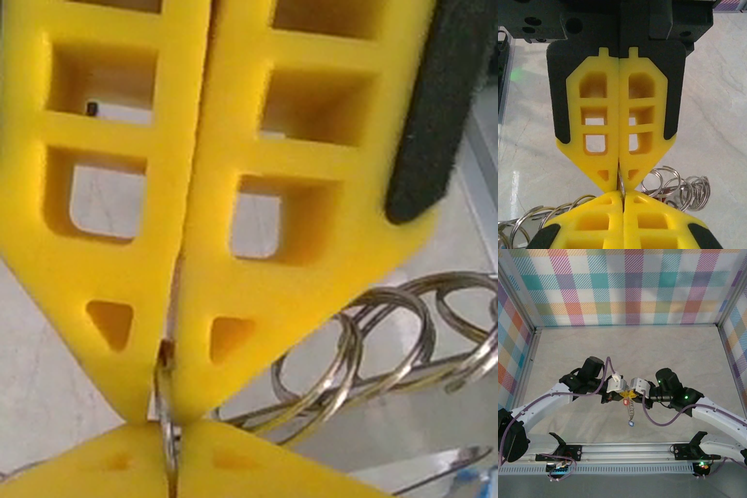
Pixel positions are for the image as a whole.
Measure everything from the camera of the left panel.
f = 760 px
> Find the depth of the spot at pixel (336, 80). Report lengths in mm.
76
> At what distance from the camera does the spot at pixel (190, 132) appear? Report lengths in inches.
2.9
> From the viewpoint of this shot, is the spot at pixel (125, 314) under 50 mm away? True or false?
false
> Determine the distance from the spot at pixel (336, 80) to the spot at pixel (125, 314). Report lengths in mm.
34
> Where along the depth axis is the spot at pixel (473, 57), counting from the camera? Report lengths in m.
0.074
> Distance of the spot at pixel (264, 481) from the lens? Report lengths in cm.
7.7
